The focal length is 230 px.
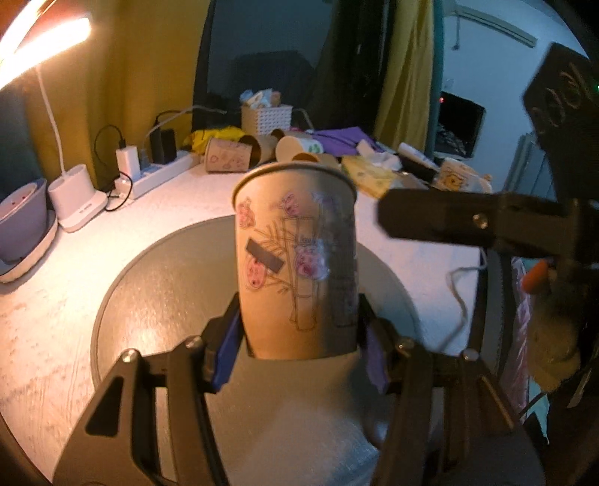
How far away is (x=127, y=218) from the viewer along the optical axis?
280 mm

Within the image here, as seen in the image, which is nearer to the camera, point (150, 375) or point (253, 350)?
point (150, 375)

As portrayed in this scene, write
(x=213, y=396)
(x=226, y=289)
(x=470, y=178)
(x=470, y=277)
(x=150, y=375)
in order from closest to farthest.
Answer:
(x=150, y=375)
(x=213, y=396)
(x=226, y=289)
(x=470, y=277)
(x=470, y=178)

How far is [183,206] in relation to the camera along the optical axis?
31.8 centimetres

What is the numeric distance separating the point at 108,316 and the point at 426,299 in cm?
33.0

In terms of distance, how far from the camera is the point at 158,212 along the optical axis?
0.298 metres

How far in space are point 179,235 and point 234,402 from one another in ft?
0.678

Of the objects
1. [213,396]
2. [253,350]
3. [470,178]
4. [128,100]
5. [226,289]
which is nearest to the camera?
[253,350]

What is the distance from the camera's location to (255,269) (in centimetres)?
9.4

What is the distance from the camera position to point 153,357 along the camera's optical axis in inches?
2.71

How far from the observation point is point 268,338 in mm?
86

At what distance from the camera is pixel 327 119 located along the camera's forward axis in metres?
1.082

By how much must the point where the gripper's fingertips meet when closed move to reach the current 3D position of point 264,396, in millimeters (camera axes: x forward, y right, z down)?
(3, -23, 74)

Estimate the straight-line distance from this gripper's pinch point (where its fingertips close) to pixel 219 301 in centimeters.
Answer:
9.6

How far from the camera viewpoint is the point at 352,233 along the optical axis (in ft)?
0.342

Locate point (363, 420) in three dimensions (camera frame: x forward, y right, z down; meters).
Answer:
(0.122, 0.047, 0.128)

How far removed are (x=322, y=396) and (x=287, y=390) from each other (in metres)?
0.025

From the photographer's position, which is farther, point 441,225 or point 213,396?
point 213,396

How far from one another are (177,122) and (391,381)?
0.528 meters

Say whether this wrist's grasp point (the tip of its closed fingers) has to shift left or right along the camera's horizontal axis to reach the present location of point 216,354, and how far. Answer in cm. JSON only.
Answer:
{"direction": "left", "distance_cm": 2.9}

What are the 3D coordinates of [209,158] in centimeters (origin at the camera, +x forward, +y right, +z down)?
(37.9, -16.2, -15.2)

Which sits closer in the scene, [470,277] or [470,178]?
[470,277]

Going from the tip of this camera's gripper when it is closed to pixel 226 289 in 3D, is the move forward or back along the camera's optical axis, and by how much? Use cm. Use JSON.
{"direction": "forward", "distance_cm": 7.5}

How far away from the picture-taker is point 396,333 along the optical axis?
8.1 cm

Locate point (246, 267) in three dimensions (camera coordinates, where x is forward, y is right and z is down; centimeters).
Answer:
(9.8, -2.2, 1.1)

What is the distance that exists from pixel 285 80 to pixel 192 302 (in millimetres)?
873

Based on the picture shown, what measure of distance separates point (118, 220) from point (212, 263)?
19.9 cm
